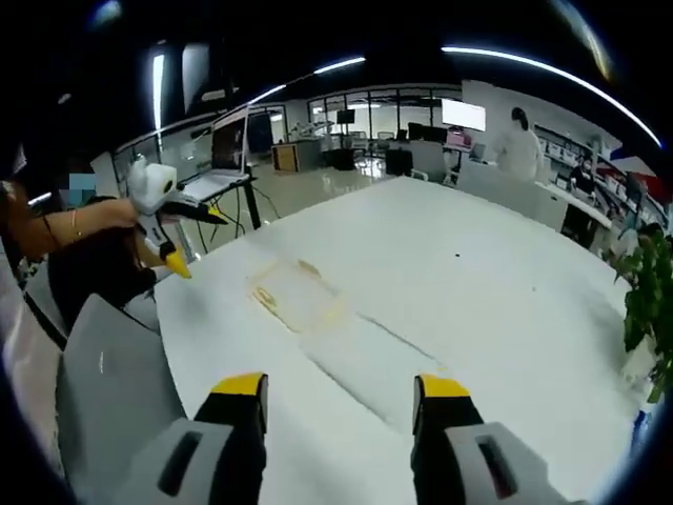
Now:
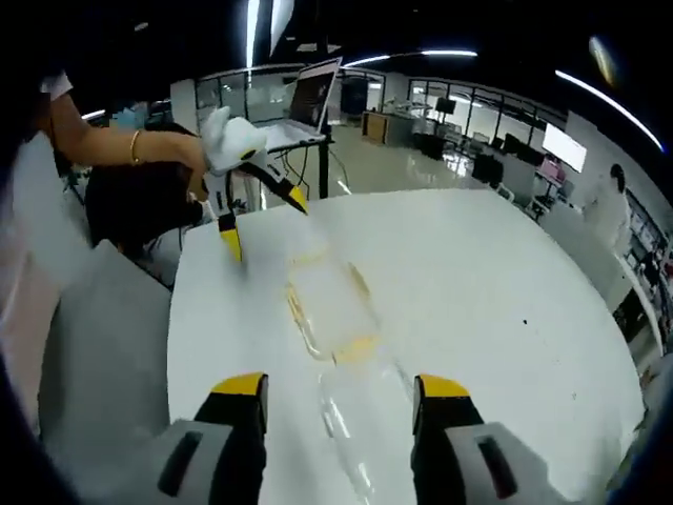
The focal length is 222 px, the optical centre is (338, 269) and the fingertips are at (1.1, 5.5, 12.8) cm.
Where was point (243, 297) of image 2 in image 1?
[218, 315]
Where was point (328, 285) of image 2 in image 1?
[287, 281]
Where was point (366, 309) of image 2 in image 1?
[323, 286]
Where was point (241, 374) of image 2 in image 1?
[239, 373]
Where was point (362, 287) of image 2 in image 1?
[312, 271]
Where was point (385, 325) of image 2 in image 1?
[343, 292]
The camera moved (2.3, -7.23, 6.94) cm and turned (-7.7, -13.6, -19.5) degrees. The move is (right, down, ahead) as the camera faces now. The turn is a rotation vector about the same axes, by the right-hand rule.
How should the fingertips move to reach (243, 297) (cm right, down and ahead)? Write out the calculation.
Same point in image 1: (218, 315)
Lens distortion: large, but it has little effect on this depth
Without the rotation = (218, 315) rotated by (7.7, 13.6, 19.5) degrees = (277, 252)
Parallax in y = 252 - 297 = -45 px
Pixels from centre = 252 - 269 = -17 px
Depth = (focal length * move down - pixels from centre * move ahead) / parallax = (222 * (-7.23) - (-17) * 6.94) / (-45) = (-1605.06 - (-117.98)) / (-45) = -1487.08 / (-45) = 33.0 cm
Right of the camera: about -15.2 cm
Down from the camera: about 4.4 cm
From the fingertips = (right, down, depth) - fingertips = (-15.2, 4.4, 33.0) - (1.1, 5.5, 12.8) = (-16.3, -1.1, 20.2) cm
Between the fingers? no
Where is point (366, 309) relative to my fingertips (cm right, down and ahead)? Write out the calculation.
Same point in image 1: (323, 286)
Lens distortion: small
Without the rotation = (323, 286) rotated by (7.7, 13.6, 19.5) degrees = (375, 260)
Parallax in y = 260 - 309 = -49 px
Pixels from centre = 260 - 269 = -9 px
Depth = (focal length * move down - pixels from centre * move ahead) / parallax = (222 * (-7.23) - (-9) * 6.94) / (-49) = (-1605.06 - (-62.46)) / (-49) = -1542.6 / (-49) = 31.5 cm
Right of the camera: about 4.1 cm
Down from the camera: about 5.8 cm
From the fingertips = (right, down, depth) - fingertips = (4.1, 5.8, 31.5) - (1.1, 5.5, 12.8) = (3.0, 0.3, 18.7) cm
Between the fingers? no
